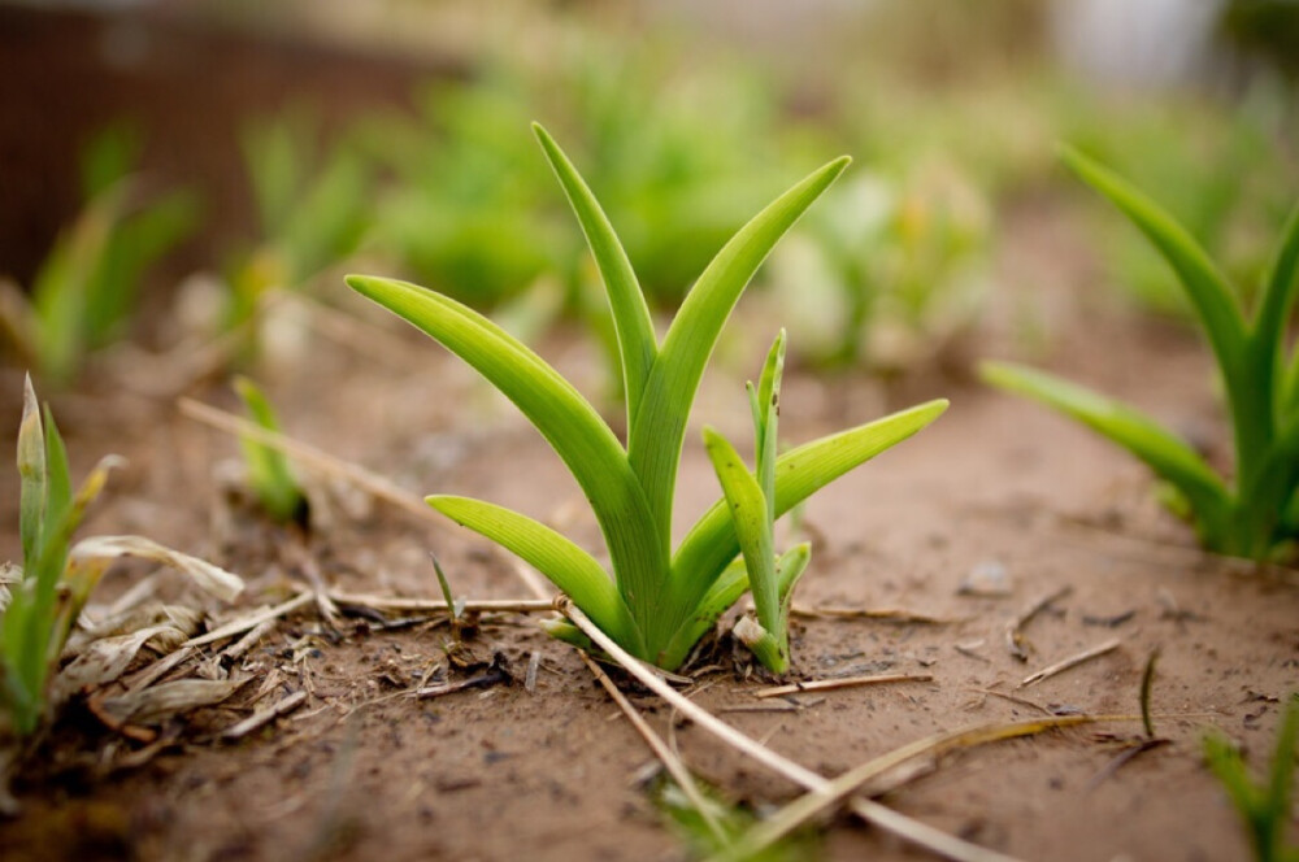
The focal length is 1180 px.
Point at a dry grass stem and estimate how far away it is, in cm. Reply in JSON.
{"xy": [685, 702], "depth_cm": 25.7}
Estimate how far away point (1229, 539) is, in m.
0.362
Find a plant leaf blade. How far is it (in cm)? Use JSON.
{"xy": [548, 560], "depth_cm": 27.0}
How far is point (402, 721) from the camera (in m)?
0.266
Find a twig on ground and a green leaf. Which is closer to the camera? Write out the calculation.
Twig on ground: pixel (443, 605), depth ≈ 31.6 cm
Green leaf: pixel (702, 340), depth ≈ 26.2 cm
Depths: 26.2 < 31.6
Closer to the camera: green leaf
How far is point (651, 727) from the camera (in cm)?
26.1
